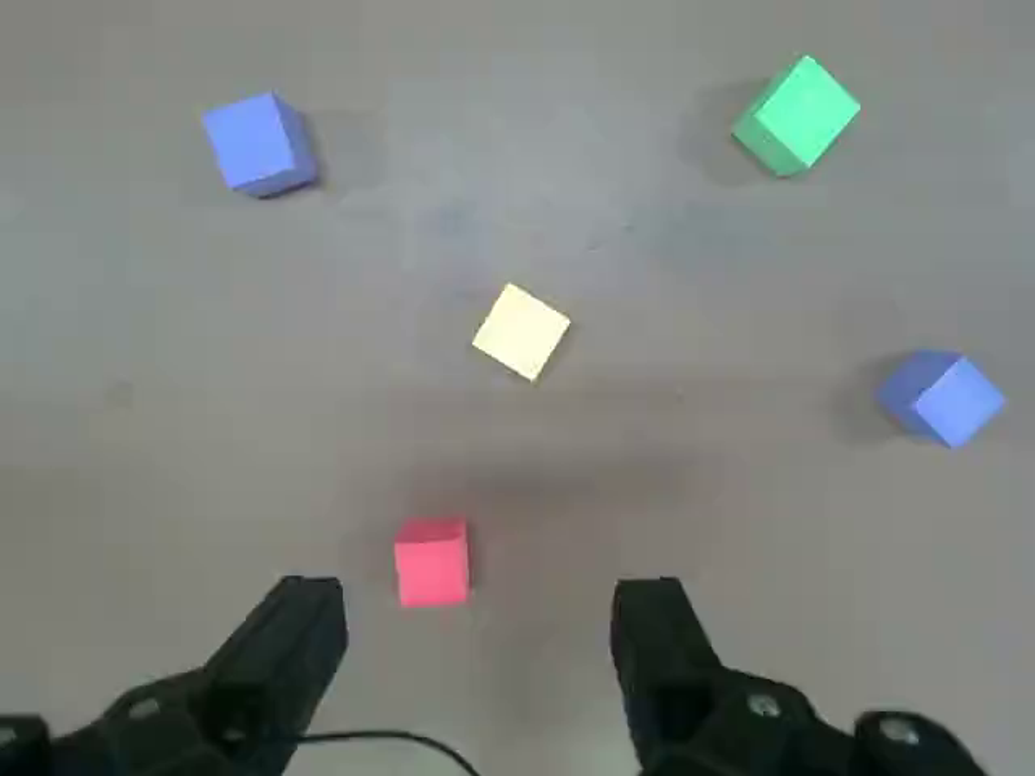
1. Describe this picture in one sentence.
Five coloured cubes are spread out on a plain grey surface, with the two dark fingers of a gripper reaching in from the bottom edge.
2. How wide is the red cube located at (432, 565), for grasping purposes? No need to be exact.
67 millimeters.
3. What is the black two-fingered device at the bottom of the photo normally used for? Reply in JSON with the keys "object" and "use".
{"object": "gripper", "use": "grasping and moving objects"}
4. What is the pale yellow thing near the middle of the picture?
It is a pale yellow block.
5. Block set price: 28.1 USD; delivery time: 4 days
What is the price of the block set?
28.1 USD
